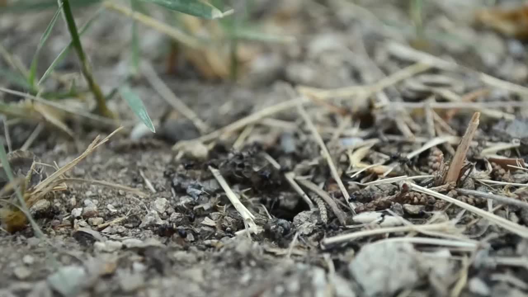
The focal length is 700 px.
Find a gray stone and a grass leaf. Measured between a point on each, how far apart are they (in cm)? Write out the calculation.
Gray stone: pixel (68, 280), depth ≈ 19.5 cm
Grass leaf: pixel (41, 45), depth ≈ 23.6 cm
Difference across the image ≈ 7.4 cm
Depth difference = 23.6 - 19.5 = 4.1 cm
Straight-line distance = √(difference across the image² + depth difference²) = √(7.4² + 4.1²) = 8.5 cm
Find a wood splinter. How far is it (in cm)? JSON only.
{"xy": [462, 150], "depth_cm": 22.3}
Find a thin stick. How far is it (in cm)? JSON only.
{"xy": [385, 231], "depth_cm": 20.8}
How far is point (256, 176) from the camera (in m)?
0.25
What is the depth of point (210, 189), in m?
0.24
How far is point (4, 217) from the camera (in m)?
0.21
